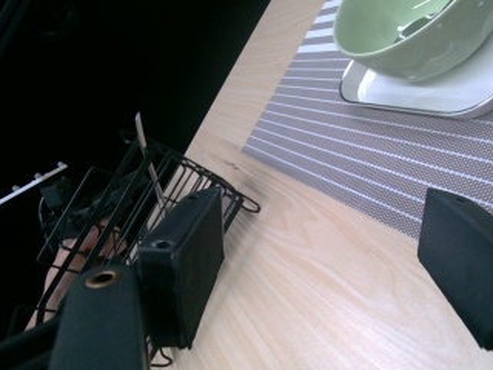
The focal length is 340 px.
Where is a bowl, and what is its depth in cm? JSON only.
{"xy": [409, 37], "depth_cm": 19.8}
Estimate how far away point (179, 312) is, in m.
0.070
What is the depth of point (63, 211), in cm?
43.5
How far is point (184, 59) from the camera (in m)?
1.113
